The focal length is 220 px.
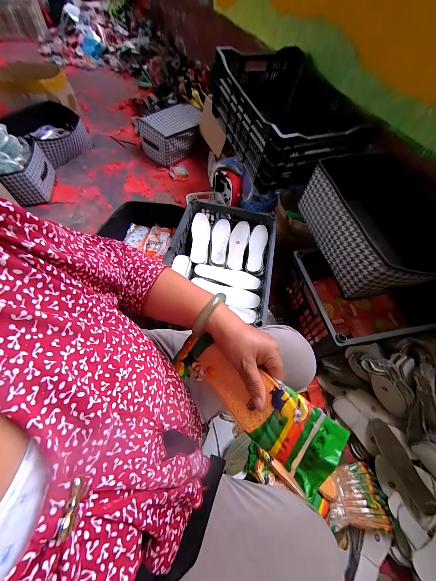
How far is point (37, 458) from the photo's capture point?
0.144 meters

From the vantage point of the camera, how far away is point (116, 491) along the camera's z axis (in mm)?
173

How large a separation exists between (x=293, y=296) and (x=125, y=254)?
27.03 inches

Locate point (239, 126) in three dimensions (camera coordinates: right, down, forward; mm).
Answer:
(84, -641, 859)

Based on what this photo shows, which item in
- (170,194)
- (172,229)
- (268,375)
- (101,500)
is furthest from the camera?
(170,194)

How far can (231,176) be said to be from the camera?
1104 millimetres

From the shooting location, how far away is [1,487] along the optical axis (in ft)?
0.409

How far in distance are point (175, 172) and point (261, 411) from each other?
1492mm

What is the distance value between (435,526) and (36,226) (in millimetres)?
1088

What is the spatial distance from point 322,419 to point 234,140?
1.037 m

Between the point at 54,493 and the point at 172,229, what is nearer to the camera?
the point at 54,493

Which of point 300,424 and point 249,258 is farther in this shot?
point 249,258

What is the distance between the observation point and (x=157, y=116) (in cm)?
151.6

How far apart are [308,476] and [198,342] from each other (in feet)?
0.682

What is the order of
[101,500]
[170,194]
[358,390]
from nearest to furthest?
[101,500] → [358,390] → [170,194]

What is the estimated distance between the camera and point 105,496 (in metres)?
0.168

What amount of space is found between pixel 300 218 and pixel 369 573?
3.440 feet

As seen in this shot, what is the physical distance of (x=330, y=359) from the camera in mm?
785

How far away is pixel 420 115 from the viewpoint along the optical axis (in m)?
0.664

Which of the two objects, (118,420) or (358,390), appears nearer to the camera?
(118,420)

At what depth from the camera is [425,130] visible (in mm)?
679

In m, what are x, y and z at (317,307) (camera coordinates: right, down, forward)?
(0.317, 0.054, 0.701)

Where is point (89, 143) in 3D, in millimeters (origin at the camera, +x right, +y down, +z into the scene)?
(-969, -1102, 1648)
